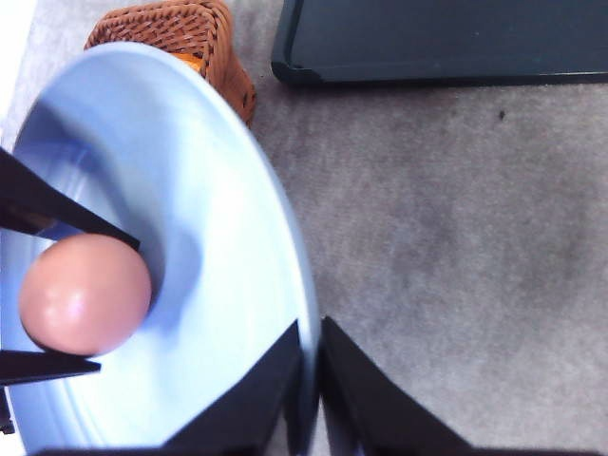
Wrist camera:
[request] Estimate the distance from the camera to point [271, 361]. In centimeters, please.
[reply] 9.4
[request] Work out how far point [501, 206] is from point [308, 165]. In centimeters, please.
[reply] 12.2
[request] which is nearer, point [266, 222] or point [522, 67]
[reply] point [266, 222]
